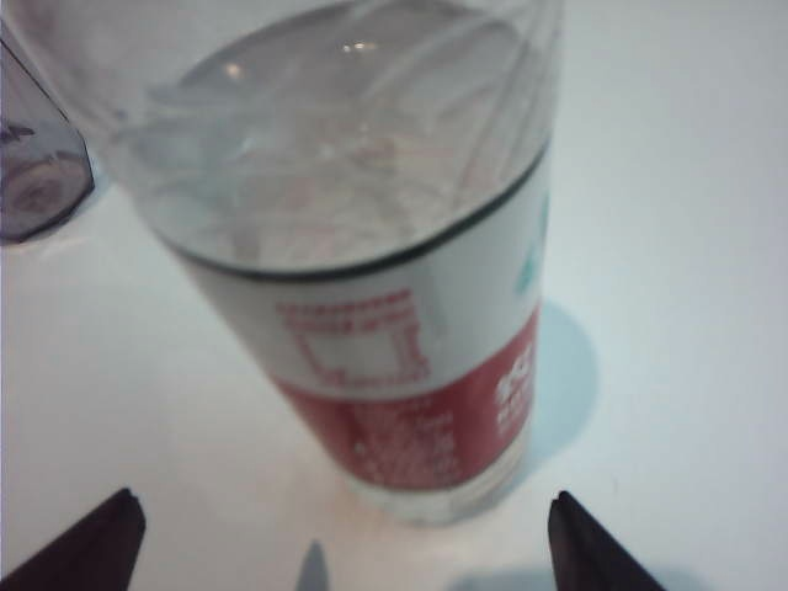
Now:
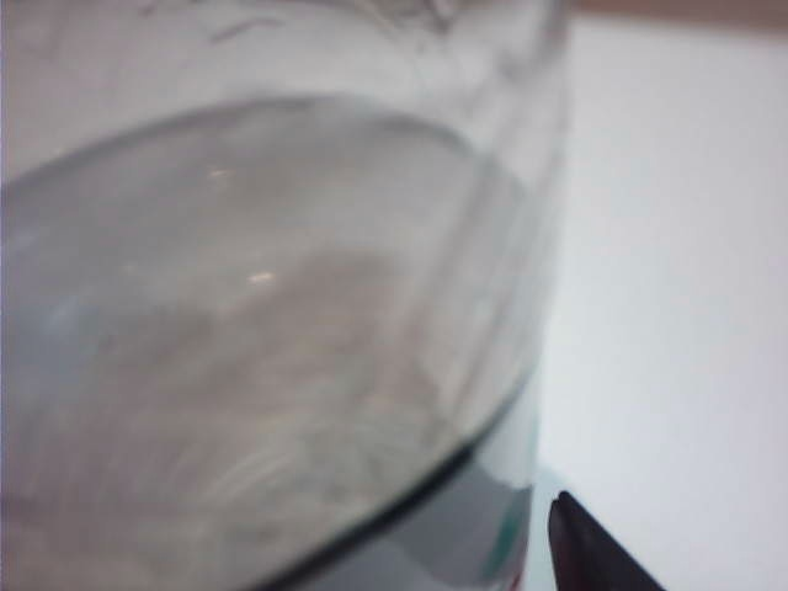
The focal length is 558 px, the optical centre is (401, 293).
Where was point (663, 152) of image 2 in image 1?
[664, 23]
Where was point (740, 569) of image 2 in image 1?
[702, 352]
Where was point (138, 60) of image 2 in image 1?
out of view
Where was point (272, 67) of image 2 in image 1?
out of view
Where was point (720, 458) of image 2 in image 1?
[693, 277]
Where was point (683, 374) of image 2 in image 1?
[669, 216]
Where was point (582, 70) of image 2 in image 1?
out of view
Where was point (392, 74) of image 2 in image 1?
out of view
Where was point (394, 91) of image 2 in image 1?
out of view
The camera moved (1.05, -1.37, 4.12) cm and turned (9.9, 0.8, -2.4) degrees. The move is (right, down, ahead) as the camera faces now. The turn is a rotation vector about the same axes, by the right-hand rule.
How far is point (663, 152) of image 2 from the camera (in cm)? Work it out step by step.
Same point in image 1: (664, 23)
Lens distortion: small
Without the rotation = (664, 23) rotated by (-9.9, -0.8, 2.4) degrees = (647, 145)
Disparity in x = 647 − 663 = -16 px
Pixels from centre = 647 − 401 = 246 px
Depth = (focal length × move right − pixels from centre × move ahead) ÷ disparity = (558 × 1.05 − 246 × 4.12) ÷ (-16) = (585.9 − 1013.52) ÷ (-16) = -427.62 ÷ (-16) = 26.7 cm
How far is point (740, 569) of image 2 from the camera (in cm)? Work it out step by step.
Same point in image 1: (702, 352)
Lens distortion: small
Without the rotation = (702, 352) rotated by (-9.9, -0.8, 2.4) degrees = (698, 464)
Disparity in y = 464 − 569 = -105 px
Pixels from centre = 464 − 293 = 171 px
Depth = (focal length × move down − pixels from centre × move ahead) ÷ disparity = (558 × (-1.37) − 171 × 4.12) ÷ (-105) = (-764.46 − 704.52) ÷ (-105) = -1468.98 ÷ (-105) = 14.0 cm
